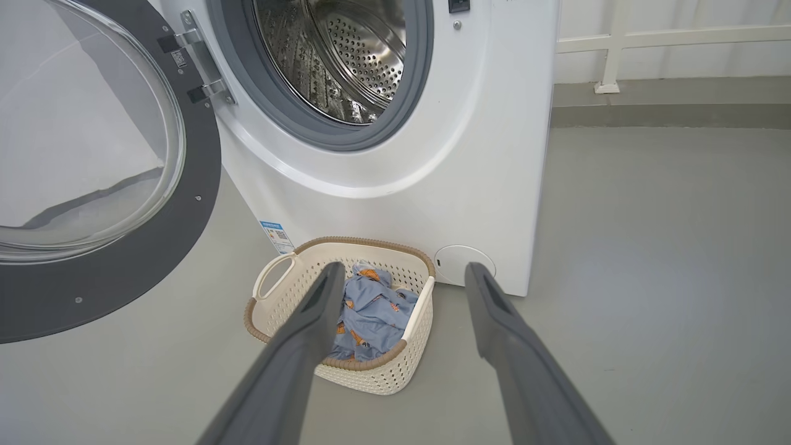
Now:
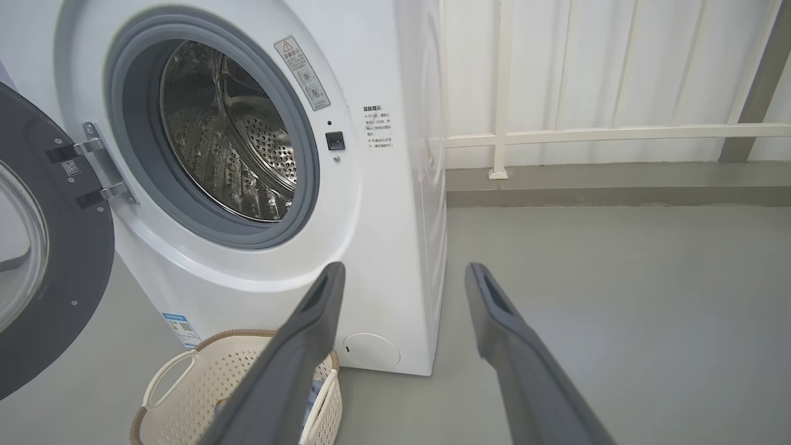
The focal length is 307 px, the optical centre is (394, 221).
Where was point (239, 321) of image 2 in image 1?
[333, 228]
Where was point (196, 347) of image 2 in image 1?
[295, 250]
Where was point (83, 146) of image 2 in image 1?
[182, 37]
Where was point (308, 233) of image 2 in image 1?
[410, 129]
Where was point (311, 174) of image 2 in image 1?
[422, 50]
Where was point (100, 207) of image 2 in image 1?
[207, 103]
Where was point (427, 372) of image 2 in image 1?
[523, 292]
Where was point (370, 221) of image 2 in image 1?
[490, 108]
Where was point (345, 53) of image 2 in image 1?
out of view
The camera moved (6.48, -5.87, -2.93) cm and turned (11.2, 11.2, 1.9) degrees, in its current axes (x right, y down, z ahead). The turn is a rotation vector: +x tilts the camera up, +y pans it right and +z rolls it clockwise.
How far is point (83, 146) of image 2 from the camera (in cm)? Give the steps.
Same point in image 1: (182, 37)
Lens distortion: too large to triangulate
Depth by eye ≈ 42.9 cm
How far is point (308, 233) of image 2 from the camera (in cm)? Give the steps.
Same point in image 1: (410, 129)
Lens distortion: small
Corrected for the turn = (410, 129) rotated by (-11.2, -11.2, -1.9) degrees = (348, 192)
Parallax in y = 192 - 233 = -41 px
Pixels from centre = 192 - 221 = -29 px
Depth = (focal length * move down - pixels from centre * move ahead) / parallax = (307 * (-5.87) - (-29) * (-2.93)) / (-41) = (-1802.09 - 84.97) / (-41) = -1887.06 / (-41) = 46.0 cm
